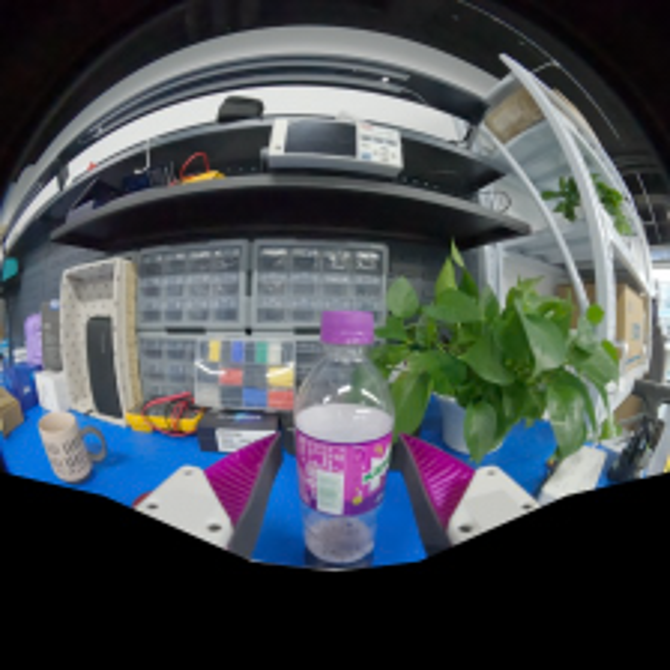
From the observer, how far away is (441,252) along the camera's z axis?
645mm

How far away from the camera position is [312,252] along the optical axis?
58.6 cm
